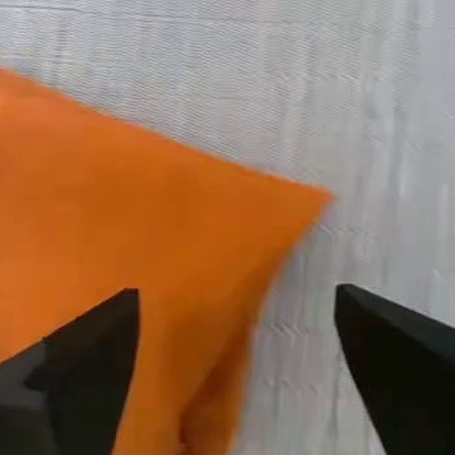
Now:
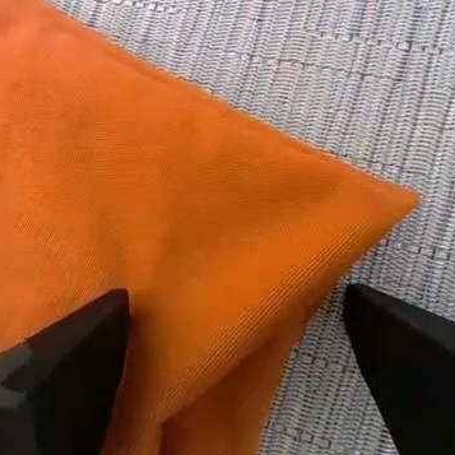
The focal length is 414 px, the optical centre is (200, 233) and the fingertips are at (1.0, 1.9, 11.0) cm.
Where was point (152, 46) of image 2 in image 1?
[109, 97]
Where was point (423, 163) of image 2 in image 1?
[333, 164]
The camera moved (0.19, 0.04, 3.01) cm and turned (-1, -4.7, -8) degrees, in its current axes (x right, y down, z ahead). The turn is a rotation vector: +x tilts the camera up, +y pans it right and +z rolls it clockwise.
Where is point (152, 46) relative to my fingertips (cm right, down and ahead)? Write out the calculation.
In image 1: (109, 97)
Lens distortion: small
Corrected for the turn = (109, 97) rotated by (1, 4.7, 8) degrees = (164, 82)
Parallax in y = 82 - 46 = 36 px
Pixels from centre = 82 - 233 = -151 px
Depth = (focal length * move down - pixels from centre * move ahead) / parallax = (414 * 0.04 - (-151) * 3.01) / 36 = (16.56 - (-454.51)) / 36 = 471.07 / 36 = 13.1 cm
Right of the camera = (x - centre x) * depth / focal length = (152 - 200) * 13.1 / 414 = -1.5 cm
Down from the camera = (y - centre y) * depth / focal length = (46 - 233) * 13.1 / 414 = -5.9 cm
Offset = (right, down, depth) - fingertips = (-1.5, -5.9, 13.1) - (1.0, 1.9, 11.0) = (-2.5, -7.8, 2.1) cm
Between the fingers? no
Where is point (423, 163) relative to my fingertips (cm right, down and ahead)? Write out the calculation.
In image 1: (333, 164)
Lens distortion: small
Corrected for the turn = (333, 164) rotated by (1, 4.7, 8) degrees = (381, 177)
Parallax in x = 381 - 423 = -42 px
Pixels from centre = 381 - 200 = 181 px
Depth = (focal length * move right - pixels from centre * move ahead) / parallax = (414 * 0.19 - 181 * 3.01) / (-42) = (78.66 - 544.81) / (-42) = -466.15 / (-42) = 11.1 cm
Right of the camera = (x - centre x) * depth / focal length = (423 - 200) * 11.1 / 414 = 6.0 cm
Down from the camera = (y - centre y) * depth / focal length = (163 - 233) * 11.1 / 414 = -1.9 cm
Offset = (right, down, depth) - fingertips = (6.0, -1.9, 11.1) - (1.0, 1.9, 11.0) = (5.0, -3.8, 0.1) cm
Between the fingers? no
